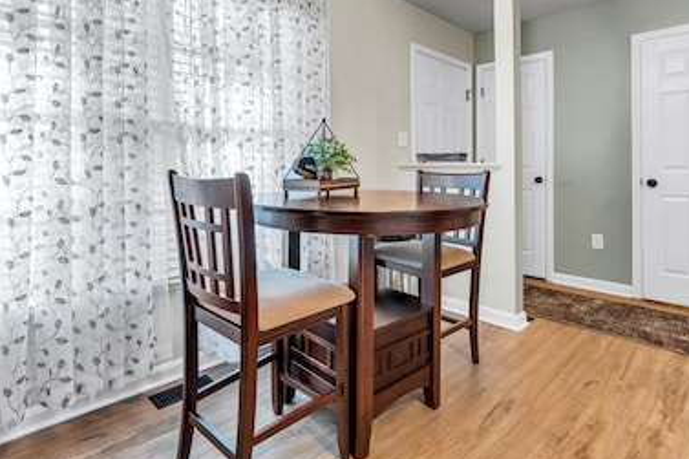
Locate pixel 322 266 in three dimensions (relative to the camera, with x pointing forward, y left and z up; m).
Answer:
(2.84, 0.15, -0.21)

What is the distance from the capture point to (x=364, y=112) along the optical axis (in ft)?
10.3

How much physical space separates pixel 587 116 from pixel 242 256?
11.8ft

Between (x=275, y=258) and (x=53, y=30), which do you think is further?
(x=275, y=258)

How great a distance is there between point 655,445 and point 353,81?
2.47m

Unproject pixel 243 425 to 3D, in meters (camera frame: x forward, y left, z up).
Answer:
(1.34, 0.29, -0.54)

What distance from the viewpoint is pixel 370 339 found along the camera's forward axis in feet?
5.40

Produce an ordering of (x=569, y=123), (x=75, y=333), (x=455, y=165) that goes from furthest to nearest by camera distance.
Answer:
(x=569, y=123) > (x=455, y=165) > (x=75, y=333)

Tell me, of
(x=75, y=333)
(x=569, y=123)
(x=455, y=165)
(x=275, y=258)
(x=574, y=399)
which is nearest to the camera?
(x=75, y=333)

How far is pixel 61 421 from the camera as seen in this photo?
1.89 meters

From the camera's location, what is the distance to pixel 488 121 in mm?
4341

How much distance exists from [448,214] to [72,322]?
151cm

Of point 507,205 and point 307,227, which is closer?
point 307,227

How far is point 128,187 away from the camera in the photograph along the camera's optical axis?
1.86 meters

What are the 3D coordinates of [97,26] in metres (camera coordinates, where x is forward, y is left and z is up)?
(1.68, 1.01, 0.84)

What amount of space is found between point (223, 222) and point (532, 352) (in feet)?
6.82

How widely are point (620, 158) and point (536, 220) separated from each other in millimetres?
875

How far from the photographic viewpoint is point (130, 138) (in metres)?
1.83

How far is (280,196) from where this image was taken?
199cm

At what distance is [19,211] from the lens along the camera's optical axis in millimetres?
1590

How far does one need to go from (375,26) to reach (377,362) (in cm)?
249

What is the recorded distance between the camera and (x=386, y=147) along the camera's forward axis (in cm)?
335

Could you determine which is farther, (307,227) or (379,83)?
(379,83)
